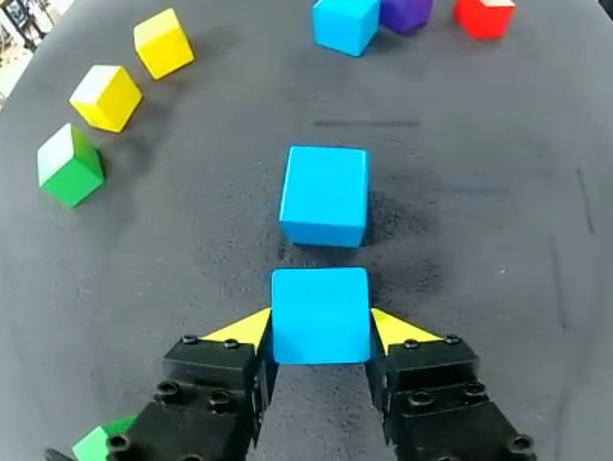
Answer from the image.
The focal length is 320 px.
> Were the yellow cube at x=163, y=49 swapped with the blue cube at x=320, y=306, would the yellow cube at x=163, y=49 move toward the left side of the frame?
no
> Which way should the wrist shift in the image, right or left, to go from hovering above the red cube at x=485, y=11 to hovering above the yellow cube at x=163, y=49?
left
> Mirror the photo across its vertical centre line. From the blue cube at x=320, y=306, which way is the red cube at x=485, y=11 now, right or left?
left
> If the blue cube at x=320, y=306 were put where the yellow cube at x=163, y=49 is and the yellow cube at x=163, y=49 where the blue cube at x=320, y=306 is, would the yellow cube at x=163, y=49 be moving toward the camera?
yes
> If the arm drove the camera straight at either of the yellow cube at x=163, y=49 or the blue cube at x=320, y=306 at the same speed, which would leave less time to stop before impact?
the blue cube
